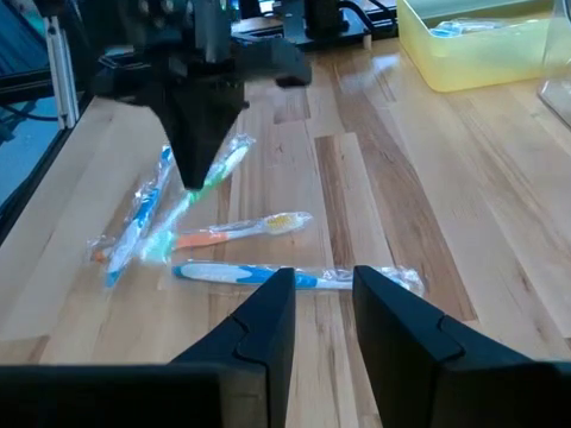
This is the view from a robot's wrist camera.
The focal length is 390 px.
farther from lens, point [548, 140] or point [550, 315] - Point [548, 140].
measured depth of point [86, 234] - 36 cm.
distance from camera to point [541, 112] - 38 cm.
farthest of point [401, 382] and point [322, 150] - Point [322, 150].
distance between point [117, 159] and point [401, 382] - 44 cm.
point [117, 159] distance to camera - 44 cm.
